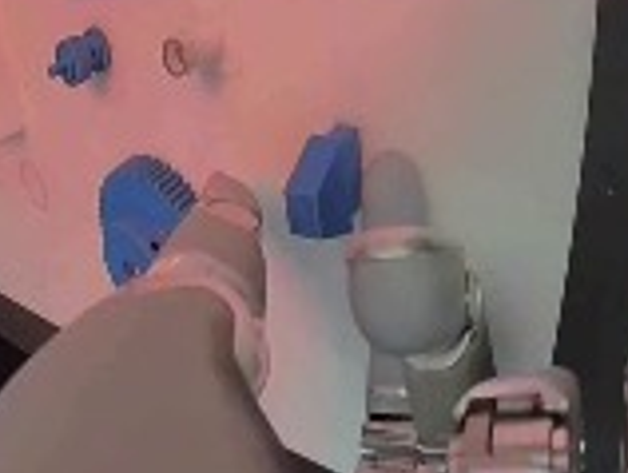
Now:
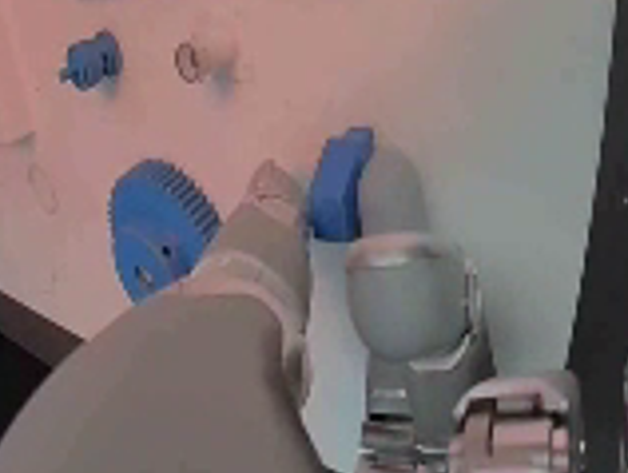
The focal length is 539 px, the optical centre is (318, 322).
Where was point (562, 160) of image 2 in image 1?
[546, 153]
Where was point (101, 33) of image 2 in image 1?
[90, 29]
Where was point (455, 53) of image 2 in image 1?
[438, 46]
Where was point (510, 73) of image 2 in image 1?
[494, 66]
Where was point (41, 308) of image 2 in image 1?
[32, 304]
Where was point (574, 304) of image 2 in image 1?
[559, 298]
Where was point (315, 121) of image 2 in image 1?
[301, 117]
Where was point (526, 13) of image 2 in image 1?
[509, 6]
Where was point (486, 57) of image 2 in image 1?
[470, 50]
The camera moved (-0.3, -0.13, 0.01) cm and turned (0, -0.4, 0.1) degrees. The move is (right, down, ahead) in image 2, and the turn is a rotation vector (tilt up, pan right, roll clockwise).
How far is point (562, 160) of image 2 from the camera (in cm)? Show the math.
Match in image 1: (546, 153)
Lens distortion: too large to triangulate
Depth by eye: about 11.5 cm
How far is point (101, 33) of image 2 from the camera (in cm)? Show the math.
Match in image 1: (90, 29)
Lens distortion: too large to triangulate
Depth by eye: about 17.2 cm
